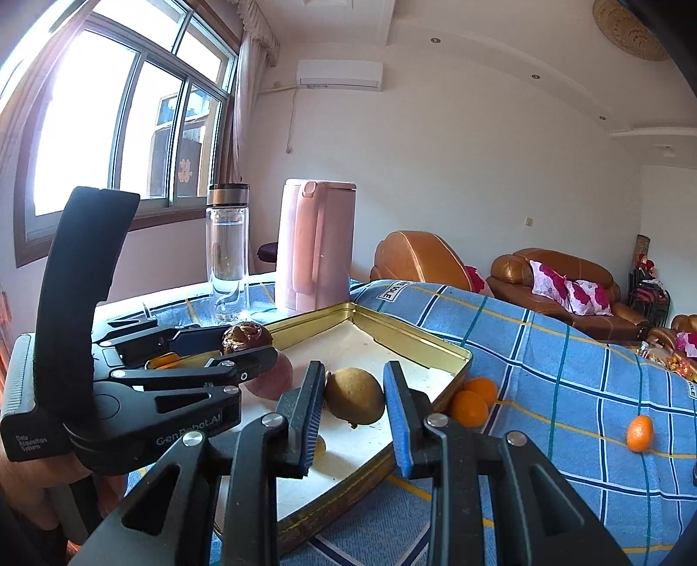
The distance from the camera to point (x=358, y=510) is 145 mm.
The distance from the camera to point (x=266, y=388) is 224 mm.
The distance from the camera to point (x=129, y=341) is 126 mm.
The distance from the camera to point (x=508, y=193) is 2245 mm.
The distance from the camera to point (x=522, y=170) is 2143 mm.
